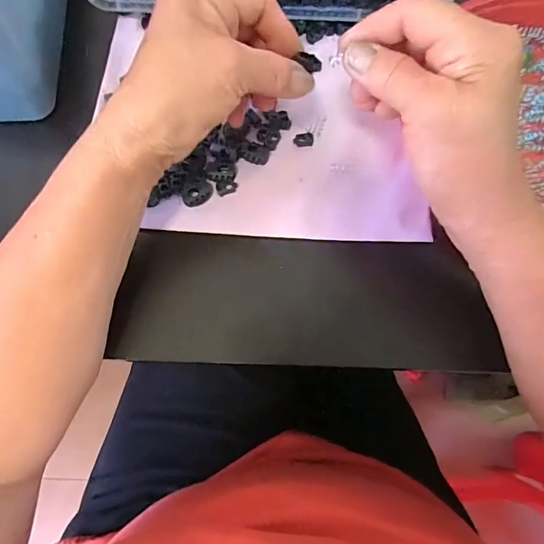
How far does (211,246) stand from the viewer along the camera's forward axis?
0.32 metres

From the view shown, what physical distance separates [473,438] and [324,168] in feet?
3.11

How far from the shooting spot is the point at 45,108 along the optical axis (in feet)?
1.10

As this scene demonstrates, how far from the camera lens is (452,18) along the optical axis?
0.20 metres

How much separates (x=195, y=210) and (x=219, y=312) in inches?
3.11

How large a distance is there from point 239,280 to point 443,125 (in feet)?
0.60

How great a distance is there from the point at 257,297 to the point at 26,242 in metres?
0.16

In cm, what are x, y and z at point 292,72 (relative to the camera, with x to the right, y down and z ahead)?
(1.2, -11.8, 24.9)

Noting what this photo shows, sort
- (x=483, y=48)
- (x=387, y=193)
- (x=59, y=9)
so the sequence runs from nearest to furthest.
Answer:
(x=483, y=48) < (x=387, y=193) < (x=59, y=9)

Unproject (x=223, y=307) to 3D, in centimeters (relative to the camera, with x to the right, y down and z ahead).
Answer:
(-3.8, 2.7, 32.6)

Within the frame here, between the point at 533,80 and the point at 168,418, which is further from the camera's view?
the point at 168,418

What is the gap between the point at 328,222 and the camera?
310 mm

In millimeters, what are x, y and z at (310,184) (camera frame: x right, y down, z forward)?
(30, -66, 321)

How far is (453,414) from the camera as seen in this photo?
1048 millimetres

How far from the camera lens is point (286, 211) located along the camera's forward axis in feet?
1.04

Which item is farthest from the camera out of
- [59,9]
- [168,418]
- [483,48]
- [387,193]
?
[168,418]

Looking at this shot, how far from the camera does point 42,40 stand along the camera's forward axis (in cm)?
31.6

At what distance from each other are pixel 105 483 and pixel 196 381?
0.12 meters

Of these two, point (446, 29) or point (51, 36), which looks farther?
point (51, 36)

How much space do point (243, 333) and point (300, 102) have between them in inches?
7.62

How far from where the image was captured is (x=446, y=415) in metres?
1.06

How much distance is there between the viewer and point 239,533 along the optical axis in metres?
0.24

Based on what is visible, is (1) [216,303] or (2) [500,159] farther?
(1) [216,303]
